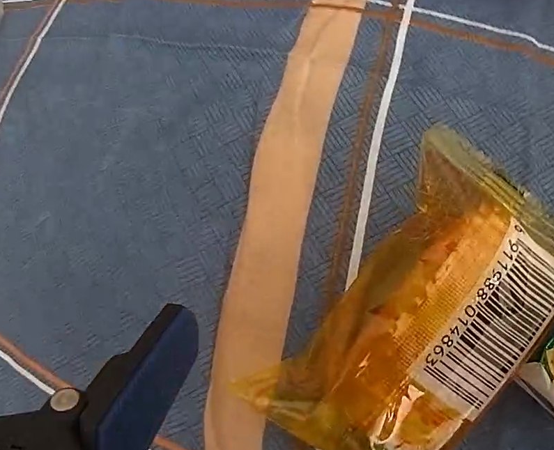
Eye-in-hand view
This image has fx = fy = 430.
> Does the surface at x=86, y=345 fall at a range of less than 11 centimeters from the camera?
no
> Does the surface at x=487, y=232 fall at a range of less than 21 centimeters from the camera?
yes
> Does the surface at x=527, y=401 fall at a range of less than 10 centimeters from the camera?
no
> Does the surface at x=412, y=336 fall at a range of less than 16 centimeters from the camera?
yes
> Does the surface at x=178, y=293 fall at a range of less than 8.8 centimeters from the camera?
no
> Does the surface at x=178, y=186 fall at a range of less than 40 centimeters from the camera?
yes
